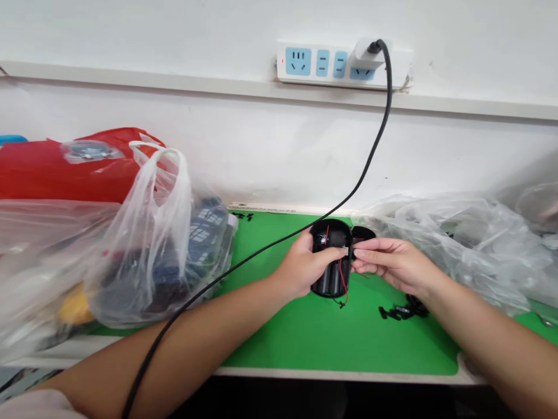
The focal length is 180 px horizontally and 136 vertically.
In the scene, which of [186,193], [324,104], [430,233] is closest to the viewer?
[186,193]

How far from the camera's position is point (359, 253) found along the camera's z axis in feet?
0.81

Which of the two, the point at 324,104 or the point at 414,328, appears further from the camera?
the point at 324,104

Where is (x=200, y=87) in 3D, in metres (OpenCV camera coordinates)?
(-0.120, -0.257, 0.325)

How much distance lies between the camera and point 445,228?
1.257 ft

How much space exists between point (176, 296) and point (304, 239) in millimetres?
173

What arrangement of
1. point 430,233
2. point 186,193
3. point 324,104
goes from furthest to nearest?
point 324,104, point 430,233, point 186,193

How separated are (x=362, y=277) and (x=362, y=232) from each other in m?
0.12

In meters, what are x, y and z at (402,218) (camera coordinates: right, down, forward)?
(0.280, 0.027, 0.369)

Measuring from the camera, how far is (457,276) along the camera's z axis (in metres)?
0.23

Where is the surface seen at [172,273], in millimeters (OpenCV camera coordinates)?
(-113, 94, 231)

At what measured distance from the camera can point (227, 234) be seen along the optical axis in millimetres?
389

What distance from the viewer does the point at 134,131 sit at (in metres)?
0.39

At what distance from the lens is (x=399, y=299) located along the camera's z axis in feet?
0.88

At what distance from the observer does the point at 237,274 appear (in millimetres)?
346

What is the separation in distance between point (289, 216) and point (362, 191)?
20.7 centimetres

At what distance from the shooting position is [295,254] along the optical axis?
247 mm

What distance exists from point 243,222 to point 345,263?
0.30m

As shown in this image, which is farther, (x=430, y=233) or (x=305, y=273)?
(x=430, y=233)

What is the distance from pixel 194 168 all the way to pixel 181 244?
292mm

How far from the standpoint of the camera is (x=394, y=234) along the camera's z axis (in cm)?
36.2

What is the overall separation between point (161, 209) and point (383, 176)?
0.41 metres

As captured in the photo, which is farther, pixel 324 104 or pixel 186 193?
pixel 324 104
